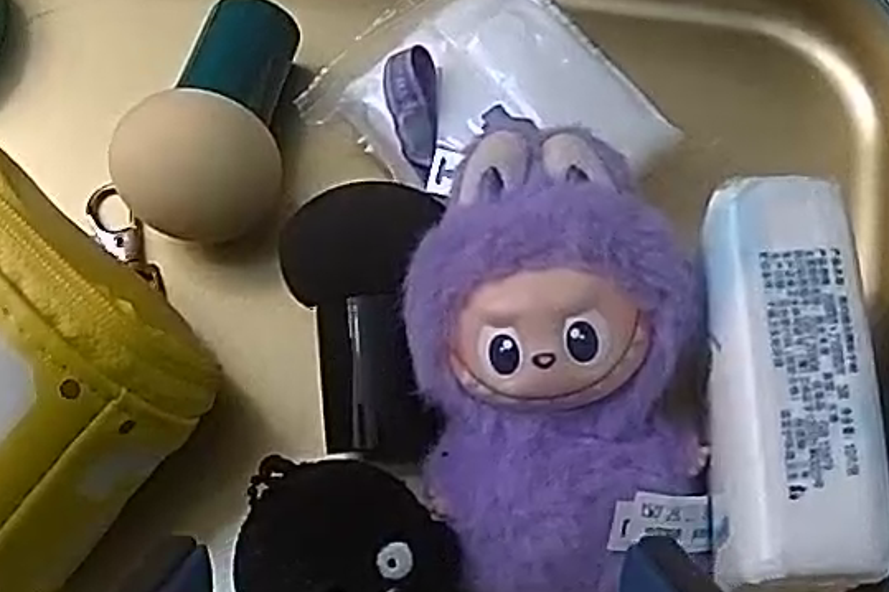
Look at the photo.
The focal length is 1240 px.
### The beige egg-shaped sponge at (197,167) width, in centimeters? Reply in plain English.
In reality, the beige egg-shaped sponge at (197,167) is 3.7 centimetres wide.

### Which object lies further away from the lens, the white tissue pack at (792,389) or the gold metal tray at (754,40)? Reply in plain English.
Of the pair the white tissue pack at (792,389) and the gold metal tray at (754,40), the one farther out is the gold metal tray.

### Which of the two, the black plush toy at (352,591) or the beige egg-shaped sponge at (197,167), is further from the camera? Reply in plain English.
Comparing how far the black plush toy at (352,591) and the beige egg-shaped sponge at (197,167) are from the camera, the farther is the beige egg-shaped sponge.

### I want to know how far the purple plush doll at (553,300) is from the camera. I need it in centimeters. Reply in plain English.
The depth of the purple plush doll at (553,300) is 21.9 centimetres.

